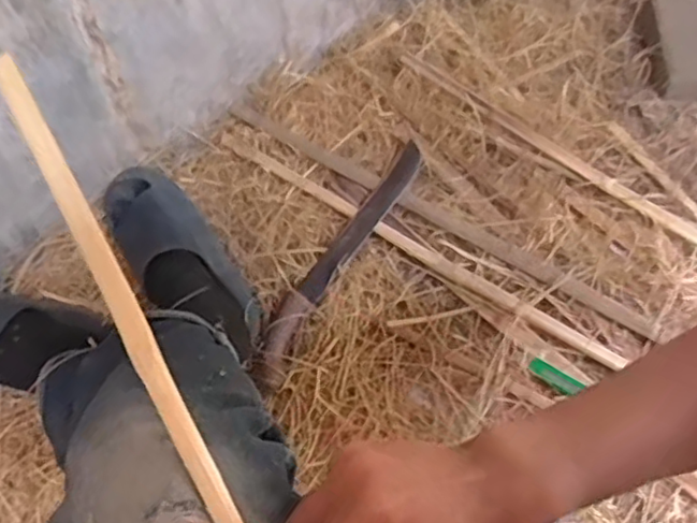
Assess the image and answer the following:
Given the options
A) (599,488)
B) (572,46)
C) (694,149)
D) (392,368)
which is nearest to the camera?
(599,488)

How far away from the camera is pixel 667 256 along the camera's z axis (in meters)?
0.900

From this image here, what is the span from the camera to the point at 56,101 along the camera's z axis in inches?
32.04

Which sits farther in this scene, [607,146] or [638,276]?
[607,146]

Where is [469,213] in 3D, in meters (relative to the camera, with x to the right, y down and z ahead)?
(0.172, -0.068, 0.968)

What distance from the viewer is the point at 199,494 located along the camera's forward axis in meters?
0.338

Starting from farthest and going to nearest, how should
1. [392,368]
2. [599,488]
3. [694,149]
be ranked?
1. [694,149]
2. [392,368]
3. [599,488]

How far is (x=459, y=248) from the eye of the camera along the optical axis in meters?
0.934

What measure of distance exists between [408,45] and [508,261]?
0.436 metres

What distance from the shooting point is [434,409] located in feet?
2.882

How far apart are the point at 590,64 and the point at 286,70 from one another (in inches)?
19.62

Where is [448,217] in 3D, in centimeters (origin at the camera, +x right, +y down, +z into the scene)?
(14.1, -6.2, 96.5)

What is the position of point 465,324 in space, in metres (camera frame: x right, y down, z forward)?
(0.156, 0.085, 0.908)

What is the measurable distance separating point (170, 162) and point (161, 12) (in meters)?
0.230

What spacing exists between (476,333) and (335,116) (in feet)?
1.294

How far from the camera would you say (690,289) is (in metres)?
0.882

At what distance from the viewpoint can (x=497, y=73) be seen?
1117 mm

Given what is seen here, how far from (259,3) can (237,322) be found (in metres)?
0.467

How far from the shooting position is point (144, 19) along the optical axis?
2.796 ft

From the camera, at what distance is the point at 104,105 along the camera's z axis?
88.0 centimetres

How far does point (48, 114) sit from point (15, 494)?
466 mm

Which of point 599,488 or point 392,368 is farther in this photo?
point 392,368

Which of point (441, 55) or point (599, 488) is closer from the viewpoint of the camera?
point (599, 488)
